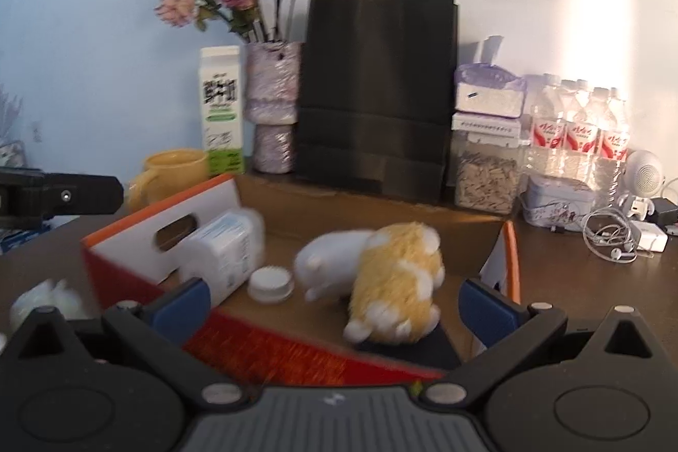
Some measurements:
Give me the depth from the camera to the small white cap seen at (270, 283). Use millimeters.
Approximately 339 mm.
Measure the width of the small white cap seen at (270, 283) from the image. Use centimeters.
4 cm wide.
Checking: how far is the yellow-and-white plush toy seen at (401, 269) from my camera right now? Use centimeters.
It's about 25 cm away.
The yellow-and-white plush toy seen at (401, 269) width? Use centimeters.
roughly 5 cm
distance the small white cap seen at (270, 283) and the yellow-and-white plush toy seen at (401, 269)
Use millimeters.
Best guess: 143 mm.
